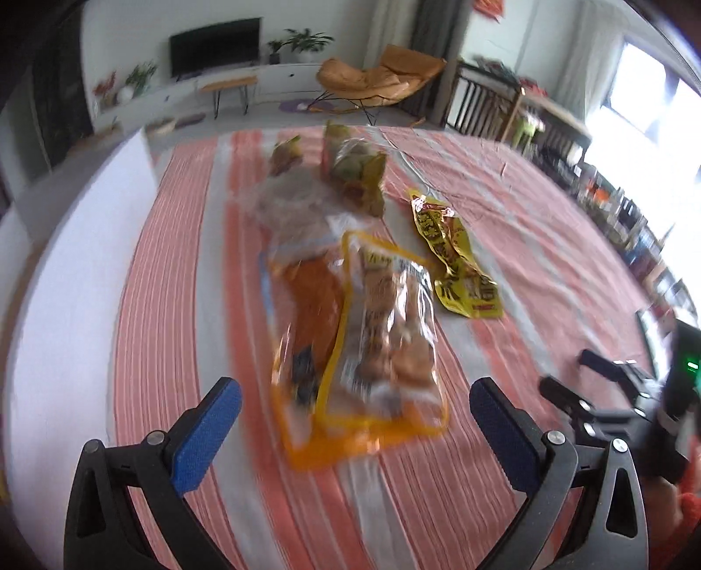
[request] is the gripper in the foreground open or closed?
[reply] Wide open
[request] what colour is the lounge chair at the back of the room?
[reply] The lounge chair is tan-brown.
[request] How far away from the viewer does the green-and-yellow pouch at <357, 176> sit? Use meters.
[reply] 0.248m
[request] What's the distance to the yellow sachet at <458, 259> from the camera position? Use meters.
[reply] 0.248m
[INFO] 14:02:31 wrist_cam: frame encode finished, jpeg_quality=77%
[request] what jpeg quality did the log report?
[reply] The log reported a JPEG quality of 77%.
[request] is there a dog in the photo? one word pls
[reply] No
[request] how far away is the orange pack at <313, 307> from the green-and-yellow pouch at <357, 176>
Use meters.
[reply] 0.143m
